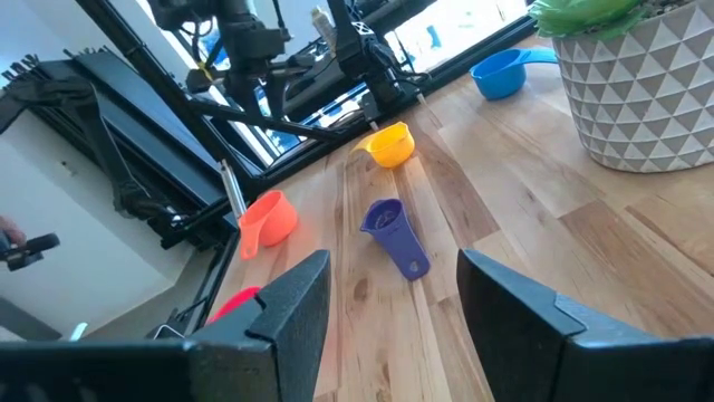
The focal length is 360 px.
Ignoring left-right and up-down, how far ahead of the fingers along the tool axis is the purple cup in meters? Leave out the unit. -> 0.305
